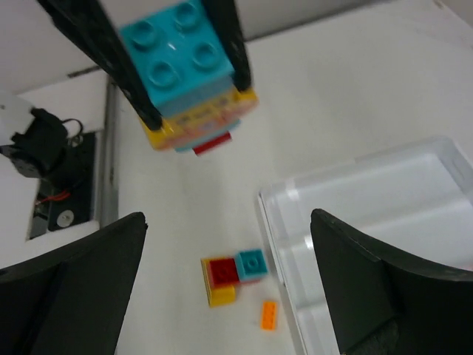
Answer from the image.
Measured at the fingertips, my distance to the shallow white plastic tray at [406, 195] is 34 cm.
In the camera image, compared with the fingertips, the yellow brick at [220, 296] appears lower.
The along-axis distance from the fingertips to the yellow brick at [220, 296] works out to 4 cm.
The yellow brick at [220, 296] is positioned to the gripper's left.
